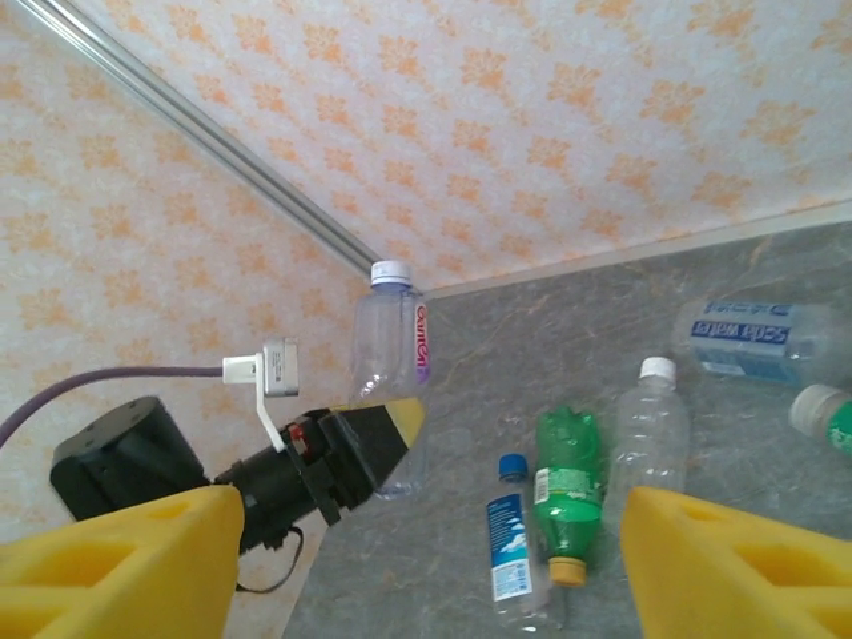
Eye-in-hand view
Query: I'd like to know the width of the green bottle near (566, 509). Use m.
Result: It measures about 0.058 metres.
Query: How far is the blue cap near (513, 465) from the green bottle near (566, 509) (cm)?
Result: Around 9.4 centimetres, point to point.
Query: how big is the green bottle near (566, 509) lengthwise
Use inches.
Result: It measures roughly 6.2 inches.
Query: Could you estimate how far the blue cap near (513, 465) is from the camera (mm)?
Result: It's roughly 543 millimetres from the lens.
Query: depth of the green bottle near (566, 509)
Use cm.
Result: The camera is 45.7 centimetres from the green bottle near (566, 509).
